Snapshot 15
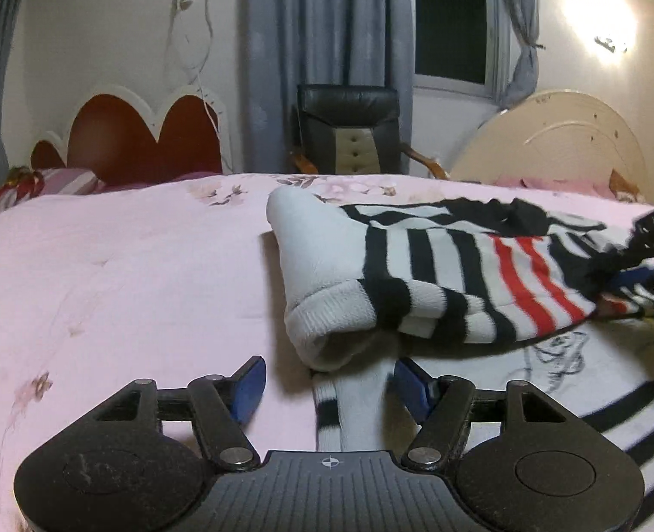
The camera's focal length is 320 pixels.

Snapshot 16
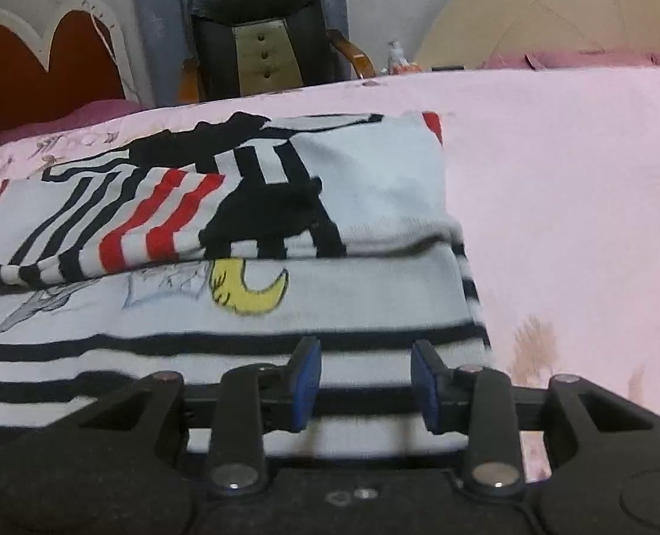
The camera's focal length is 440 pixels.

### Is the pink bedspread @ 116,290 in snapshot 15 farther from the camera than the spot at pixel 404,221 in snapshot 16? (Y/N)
N

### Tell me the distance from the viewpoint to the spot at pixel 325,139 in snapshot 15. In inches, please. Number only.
50.8

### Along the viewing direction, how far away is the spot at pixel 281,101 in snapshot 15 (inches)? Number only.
54.4

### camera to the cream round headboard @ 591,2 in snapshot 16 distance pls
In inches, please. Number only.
54.7

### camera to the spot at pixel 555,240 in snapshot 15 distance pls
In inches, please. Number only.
11.3

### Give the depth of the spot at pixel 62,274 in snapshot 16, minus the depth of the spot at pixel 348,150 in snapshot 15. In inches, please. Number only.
-40.0

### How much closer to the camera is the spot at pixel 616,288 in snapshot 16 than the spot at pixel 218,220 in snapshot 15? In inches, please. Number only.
3.2

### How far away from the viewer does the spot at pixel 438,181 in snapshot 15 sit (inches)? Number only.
17.7

